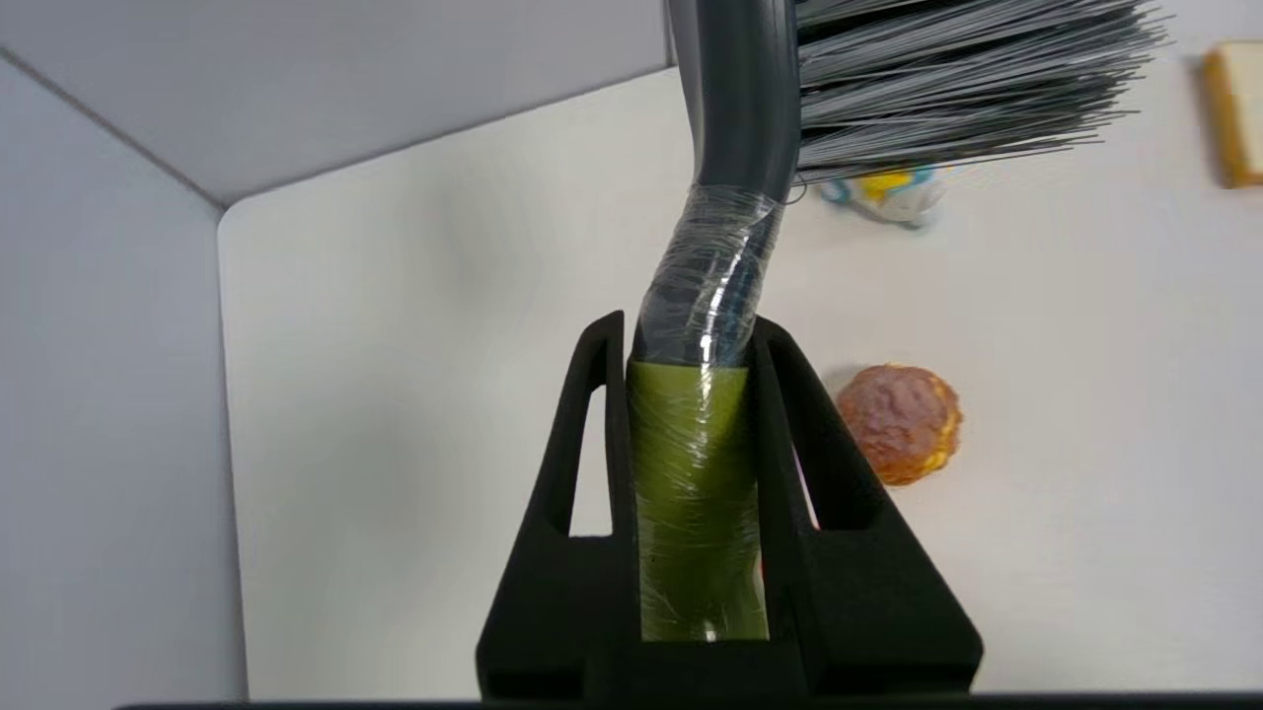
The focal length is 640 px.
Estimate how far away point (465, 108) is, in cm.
53.3
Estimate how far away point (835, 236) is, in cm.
48.0
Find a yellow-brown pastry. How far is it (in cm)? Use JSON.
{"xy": [896, 402], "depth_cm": 37.6}
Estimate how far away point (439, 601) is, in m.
0.43
